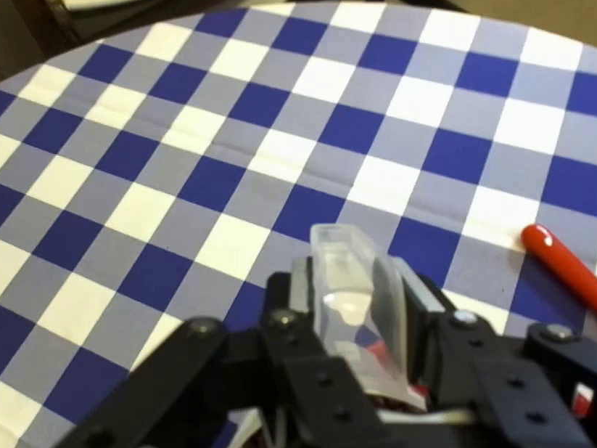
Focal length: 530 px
In this photo, does the spot at pixel (424, 135) lie less than 90 centimeters from the point the shot was taken from? yes
When you look at this picture and think about how far things are from the camera, which would you say is nearer, the spot at pixel (213, 261) or the handle at (347, 292)? the handle at (347, 292)
the depth at the spot at pixel (579, 348)? 12.3 centimeters
Can you tell how far the spot at pixel (307, 425) is from the camera? 8.9 centimeters
